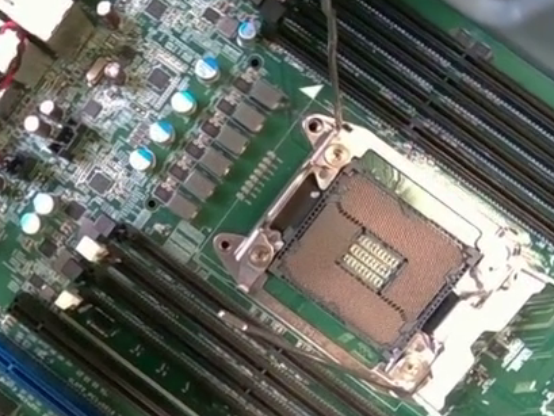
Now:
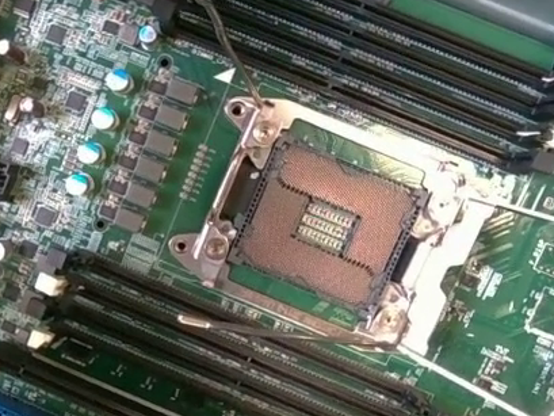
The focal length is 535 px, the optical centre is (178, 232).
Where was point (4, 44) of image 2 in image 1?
[106, 5]
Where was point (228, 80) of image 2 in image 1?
[312, 95]
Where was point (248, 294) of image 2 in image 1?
[279, 308]
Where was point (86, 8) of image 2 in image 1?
out of view
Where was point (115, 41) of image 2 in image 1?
[212, 30]
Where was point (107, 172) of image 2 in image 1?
[171, 155]
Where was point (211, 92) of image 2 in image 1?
[293, 103]
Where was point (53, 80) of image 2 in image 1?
[141, 53]
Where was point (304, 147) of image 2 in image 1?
[370, 178]
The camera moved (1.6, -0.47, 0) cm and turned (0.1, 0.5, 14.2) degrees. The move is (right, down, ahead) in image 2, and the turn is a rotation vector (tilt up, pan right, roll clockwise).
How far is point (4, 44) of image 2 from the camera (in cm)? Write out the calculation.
In image 1: (106, 5)
Lens distortion: small
With the camera's turn undone = (106, 5) rotated by (-0.1, -0.5, -14.2) degrees = (48, 31)
Disparity in x = 48 - 4 = 44 px
Pixels from centre = 48 - 178 = -130 px
Depth = (focal length * move right - pixels from centre * move ahead) / disparity = (535 * 1.6 - (-130) * 0) / 44 = (856 - 0) / 44 = 856 / 44 = 19.5 cm
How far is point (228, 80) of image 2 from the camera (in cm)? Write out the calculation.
In image 1: (312, 95)
Lens distortion: small
With the camera's turn undone = (312, 95) rotated by (-0.1, -0.5, -14.2) degrees = (270, 68)
Disparity in x = 270 - 228 = 42 px
Pixels from centre = 270 - 178 = 92 px
Depth = (focal length * move right - pixels from centre * move ahead) / disparity = (535 * 1.6 - 92 * 0) / 42 = (856 - 0) / 42 = 856 / 42 = 20.4 cm
